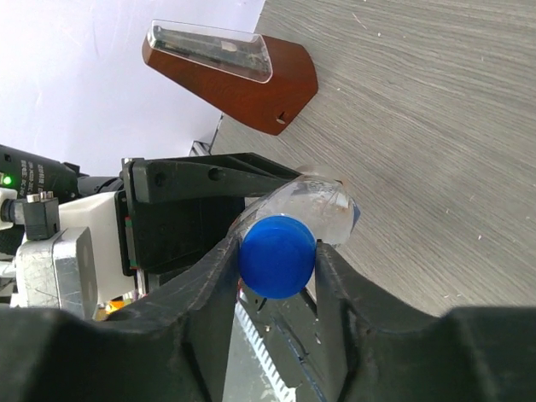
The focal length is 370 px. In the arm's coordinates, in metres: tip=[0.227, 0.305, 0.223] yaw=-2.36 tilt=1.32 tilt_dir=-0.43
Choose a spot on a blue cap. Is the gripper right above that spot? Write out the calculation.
Blue cap: at (279, 242)
Spot straight below the gripper: (506, 271)
Error right in the picture ≈ 0.012 m (as if seen from straight overhead; perspective puts the point's pixel left of the landing spot)
Error up in the picture ≈ -0.001 m
Picture right, in the arm's axes = (cos(yaw), sin(yaw)) = (cos(-2.36), sin(-2.36)) = (-0.710, -0.704)
Picture up, in the arm's axes = (-sin(yaw), cos(yaw)) = (0.704, -0.710)
Move = error right × picture right + error up × picture up = 0.012 × (-0.710, -0.704) + (-0.001) × (0.704, -0.710) = (-0.009, -0.008) m
New position = tip + move = (0.227, 0.305) + (-0.009, -0.008) = (0.218, 0.297) m
Distance to move = √((-0.009)² + (-0.008)²) = 0.012 m
Lined up (within 0.02 m)? 0.012 < 0.02, so yes
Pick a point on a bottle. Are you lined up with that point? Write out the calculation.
Bottle: at (324, 205)
Spot straight below the gripper: (506, 271)
Error right in the picture ≈ -0.026 m
Error up in the picture ≈ 0.031 m
Picture right, in the arm's axes = (cos(yaw), sin(yaw)) = (cos(-2.36), sin(-2.36)) = (-0.710, -0.704)
Picture up, in the arm's axes = (-sin(yaw), cos(yaw)) = (0.704, -0.710)
Move = error right × picture right + error up × picture up = -0.026 × (-0.710, -0.704) + 0.031 × (0.704, -0.710) = (0.040, -0.004) m
New position = tip + move = (0.227, 0.305) + (0.040, -0.004) = (0.267, 0.301) m
Distance to move = √(0.040² + (-0.004)²) = 0.040 m
Lined up (within 0.02 m)? 0.040 ≥ 0.02, so no
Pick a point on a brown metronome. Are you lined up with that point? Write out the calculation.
Brown metronome: at (247, 70)
Spot straight below the gripper: (506, 271)
Error right in the picture ≈ -0.208 m
Error up in the picture ≈ 0.240 m
Picture right, in the arm's axes = (cos(yaw), sin(yaw)) = (cos(-2.36), sin(-2.36)) = (-0.710, -0.704)
Picture up, in the arm's axes = (-sin(yaw), cos(yaw)) = (0.704, -0.710)
Move = error right × picture right + error up × picture up = -0.208 × (-0.710, -0.704) + 0.240 × (0.704, -0.710) = (0.317, -0.024) m
New position = tip + move = (0.227, 0.305) + (0.317, -0.024) = (0.544, 0.281) m
Distance to move = √(0.317² + (-0.024)²) = 0.318 m
Lined up (within 0.02 m)? 0.318 ≥ 0.02, so no
